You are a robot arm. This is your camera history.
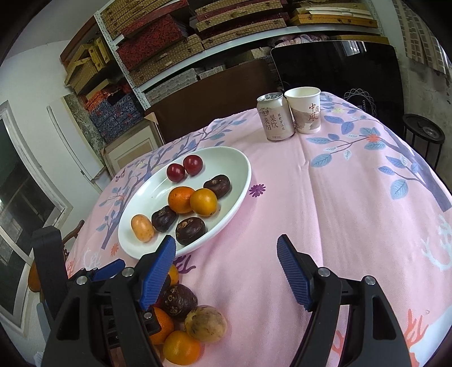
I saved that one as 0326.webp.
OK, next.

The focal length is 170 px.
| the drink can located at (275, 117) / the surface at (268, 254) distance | 0.248 meters |
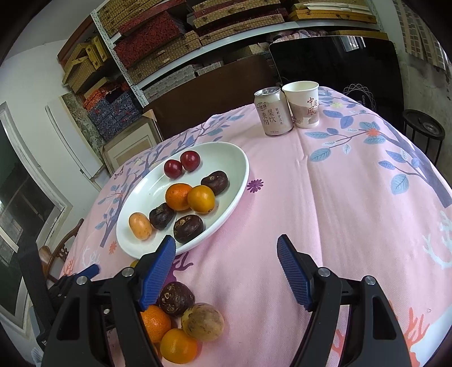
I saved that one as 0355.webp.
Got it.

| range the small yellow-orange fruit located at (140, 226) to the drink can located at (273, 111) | 0.301 meters |
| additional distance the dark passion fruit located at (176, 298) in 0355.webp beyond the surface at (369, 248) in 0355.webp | 0.032 meters |
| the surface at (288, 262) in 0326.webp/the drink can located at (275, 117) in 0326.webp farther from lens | the drink can located at (275, 117) in 0326.webp |
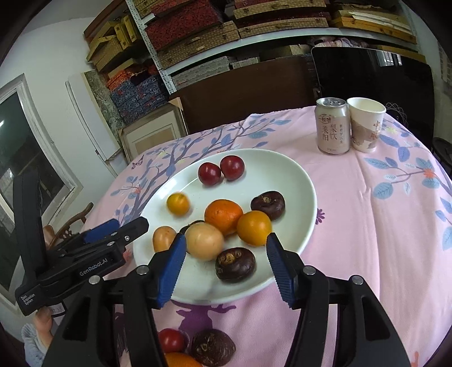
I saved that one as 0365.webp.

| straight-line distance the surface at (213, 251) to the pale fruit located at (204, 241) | 0.015 meters |
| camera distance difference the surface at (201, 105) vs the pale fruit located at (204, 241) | 0.845 meters |
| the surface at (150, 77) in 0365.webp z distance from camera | 1.001 meters |
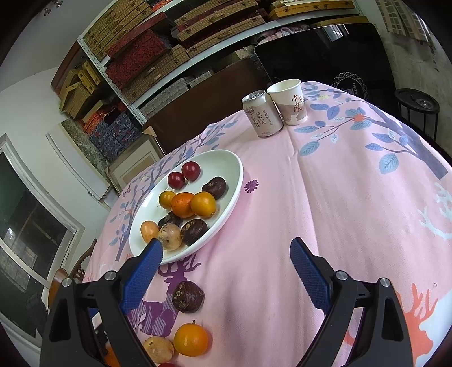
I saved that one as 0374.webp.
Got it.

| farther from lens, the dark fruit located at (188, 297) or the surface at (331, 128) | the surface at (331, 128) |
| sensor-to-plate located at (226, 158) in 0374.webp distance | 0.325 meters |
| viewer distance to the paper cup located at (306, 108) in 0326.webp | 0.269 meters |
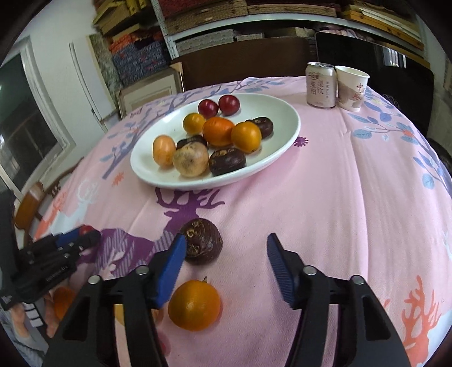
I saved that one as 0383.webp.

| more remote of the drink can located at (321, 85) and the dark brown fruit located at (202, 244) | the drink can |
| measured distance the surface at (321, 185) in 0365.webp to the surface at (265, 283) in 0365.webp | 0.168 meters |
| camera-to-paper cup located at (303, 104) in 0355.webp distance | 0.267 meters |
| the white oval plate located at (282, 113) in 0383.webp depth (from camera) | 0.242 meters |
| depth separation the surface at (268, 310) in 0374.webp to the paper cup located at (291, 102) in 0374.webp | 0.145 meters |
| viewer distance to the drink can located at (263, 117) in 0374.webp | 0.319 meters |
